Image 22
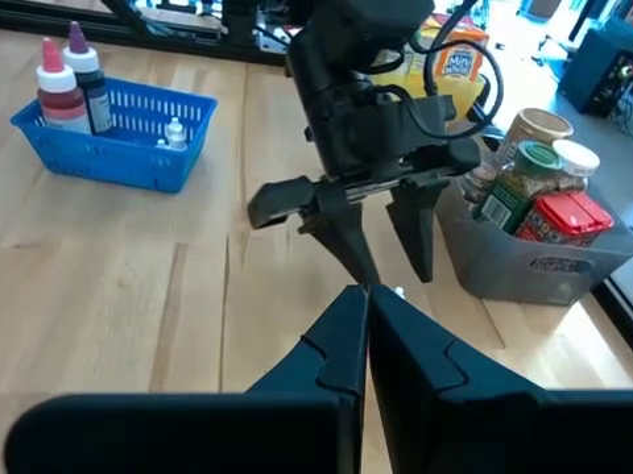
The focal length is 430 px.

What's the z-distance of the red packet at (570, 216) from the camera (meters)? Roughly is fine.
0.36 meters

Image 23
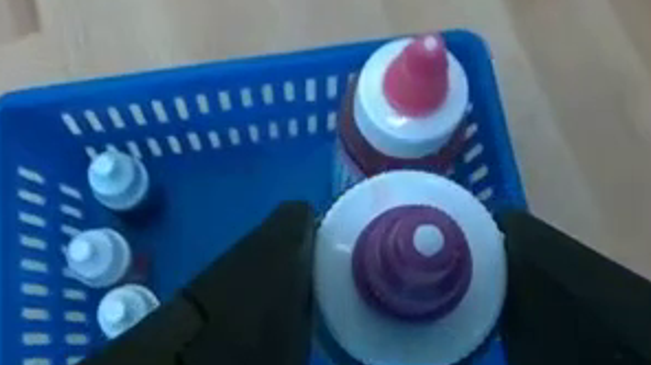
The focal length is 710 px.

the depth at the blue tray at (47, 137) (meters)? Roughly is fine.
0.23 meters

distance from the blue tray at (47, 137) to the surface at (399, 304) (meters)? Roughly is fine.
0.17 meters

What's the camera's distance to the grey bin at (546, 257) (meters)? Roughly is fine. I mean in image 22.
0.34 meters

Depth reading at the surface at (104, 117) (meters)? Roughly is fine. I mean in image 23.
0.23 meters

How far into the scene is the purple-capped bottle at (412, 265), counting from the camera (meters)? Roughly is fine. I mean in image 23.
0.09 meters

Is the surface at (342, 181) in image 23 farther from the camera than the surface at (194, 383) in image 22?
nope

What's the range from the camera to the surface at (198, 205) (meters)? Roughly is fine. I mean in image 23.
0.26 meters

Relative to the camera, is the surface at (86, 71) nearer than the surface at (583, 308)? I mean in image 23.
nope

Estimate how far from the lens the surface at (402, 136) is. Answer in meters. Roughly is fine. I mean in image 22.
0.28 meters

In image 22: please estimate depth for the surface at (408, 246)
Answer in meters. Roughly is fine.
0.34 meters

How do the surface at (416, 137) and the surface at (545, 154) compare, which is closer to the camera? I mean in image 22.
the surface at (416, 137)

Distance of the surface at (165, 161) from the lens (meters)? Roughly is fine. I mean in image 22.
0.39 meters

